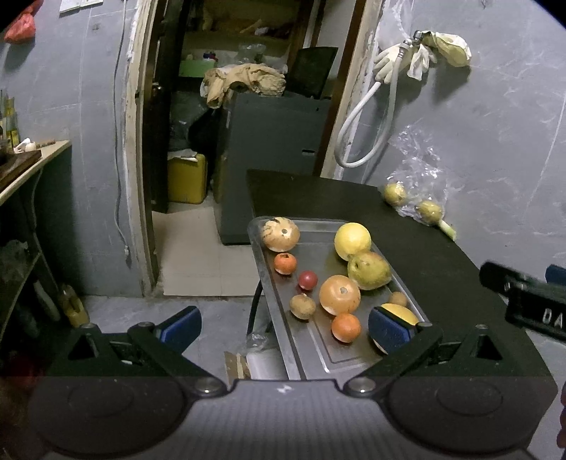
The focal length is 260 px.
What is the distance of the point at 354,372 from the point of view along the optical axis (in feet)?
0.801

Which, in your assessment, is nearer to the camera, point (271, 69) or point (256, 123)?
point (256, 123)

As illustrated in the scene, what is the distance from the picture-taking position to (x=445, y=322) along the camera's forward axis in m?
0.327

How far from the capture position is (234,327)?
110.5 centimetres

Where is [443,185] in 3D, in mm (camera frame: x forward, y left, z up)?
(550, -386, 147)

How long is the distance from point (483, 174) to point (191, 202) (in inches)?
68.25

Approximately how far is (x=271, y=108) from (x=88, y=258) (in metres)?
1.058

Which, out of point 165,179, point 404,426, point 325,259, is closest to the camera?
point 404,426

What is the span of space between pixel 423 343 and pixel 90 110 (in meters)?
0.952

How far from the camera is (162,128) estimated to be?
134.4 cm

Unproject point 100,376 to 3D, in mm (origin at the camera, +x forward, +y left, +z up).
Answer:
(52, 50, -35)

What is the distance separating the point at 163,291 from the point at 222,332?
364mm

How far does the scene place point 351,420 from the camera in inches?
1.79

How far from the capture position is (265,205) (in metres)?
0.482

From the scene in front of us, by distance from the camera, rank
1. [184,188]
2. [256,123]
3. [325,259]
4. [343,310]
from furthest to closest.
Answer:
[184,188], [256,123], [325,259], [343,310]

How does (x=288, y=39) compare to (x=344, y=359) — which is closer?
(x=344, y=359)

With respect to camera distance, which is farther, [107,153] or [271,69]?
[271,69]

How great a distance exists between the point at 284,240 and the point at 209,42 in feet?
6.365

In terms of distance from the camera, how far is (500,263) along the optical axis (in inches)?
16.62

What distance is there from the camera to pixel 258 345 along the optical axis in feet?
2.503

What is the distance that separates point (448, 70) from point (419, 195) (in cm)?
39.2

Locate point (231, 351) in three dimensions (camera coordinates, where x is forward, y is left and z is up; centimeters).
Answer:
(101.1, 22.3, -43.4)

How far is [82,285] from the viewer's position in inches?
37.88
